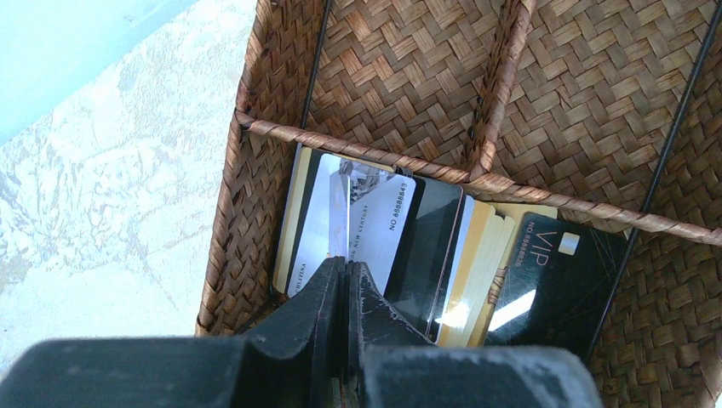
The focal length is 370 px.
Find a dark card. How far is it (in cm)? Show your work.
Pixel: (564, 261)
Edge pixels: (506, 277), (604, 306)
Size in the image = √((604 − 506)² + (306 − 277)²) = 102 px
Physical size ≈ 5.3 cm
Depth = focal length × physical size ÷ size in the image = 370 × 5.3 ÷ 102 = 19.2 cm
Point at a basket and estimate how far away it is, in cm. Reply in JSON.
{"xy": [495, 95], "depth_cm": 12.9}
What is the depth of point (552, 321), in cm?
20.0
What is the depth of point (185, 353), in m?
0.032
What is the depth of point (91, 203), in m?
0.246
